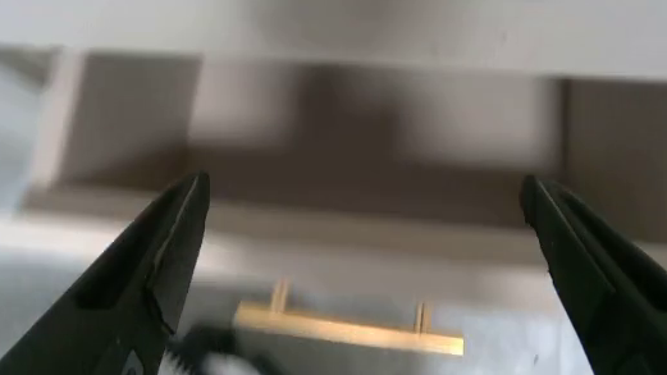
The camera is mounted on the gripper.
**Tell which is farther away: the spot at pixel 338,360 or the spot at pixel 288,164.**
the spot at pixel 338,360

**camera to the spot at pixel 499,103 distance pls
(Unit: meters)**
~0.362 meters

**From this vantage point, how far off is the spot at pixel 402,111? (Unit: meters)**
~0.374 meters

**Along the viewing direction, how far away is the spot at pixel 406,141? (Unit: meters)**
~0.368 meters

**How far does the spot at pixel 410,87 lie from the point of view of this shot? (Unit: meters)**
~0.378 meters

